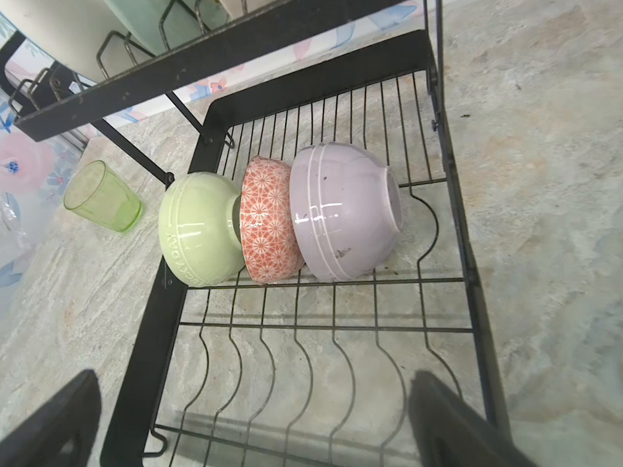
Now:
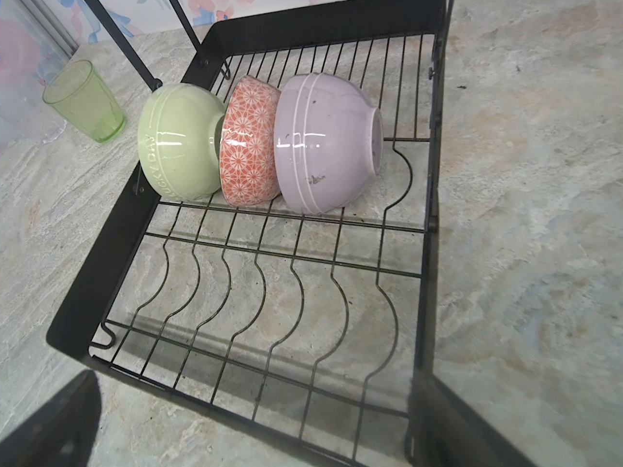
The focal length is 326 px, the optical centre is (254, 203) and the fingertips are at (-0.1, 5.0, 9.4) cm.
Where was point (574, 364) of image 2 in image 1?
out of view
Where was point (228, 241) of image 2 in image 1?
[263, 317]
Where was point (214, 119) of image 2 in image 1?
[229, 201]
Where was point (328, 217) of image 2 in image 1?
[360, 279]
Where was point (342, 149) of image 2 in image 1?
[361, 214]
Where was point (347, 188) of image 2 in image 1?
[374, 250]
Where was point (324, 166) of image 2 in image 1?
[346, 235]
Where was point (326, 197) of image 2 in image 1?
[354, 264]
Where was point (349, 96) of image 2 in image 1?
[357, 160]
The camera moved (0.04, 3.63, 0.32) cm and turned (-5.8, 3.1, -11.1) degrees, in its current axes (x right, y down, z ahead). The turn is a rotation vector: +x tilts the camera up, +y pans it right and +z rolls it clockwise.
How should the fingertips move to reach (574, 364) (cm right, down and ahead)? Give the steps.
Same point in image 1: out of view, so can't triangulate
Estimated depth ≈ 20.7 cm
Right of the camera ≈ 20.5 cm
Down from the camera ≈ 9.6 cm
From the fingertips = (right, down, depth) − fingertips = (20.5, 9.6, 20.7) − (-0.1, 5.0, 9.4) = (20.6, 4.6, 11.3) cm
Would the fingertips close on that exact spot? no
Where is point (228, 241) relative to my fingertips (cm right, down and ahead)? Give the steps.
Same point in image 1: (263, 317)
Lens distortion: small, but non-square pixels can throw off triangulation
Estimated depth ≈ 32.8 cm
Right of the camera ≈ -2.7 cm
Down from the camera ≈ 3.6 cm
From the fingertips = (right, down, depth) − fingertips = (-2.7, 3.6, 32.8) − (-0.1, 5.0, 9.4) = (-2.6, -1.4, 23.4) cm
Would the fingertips close on that exact spot? no
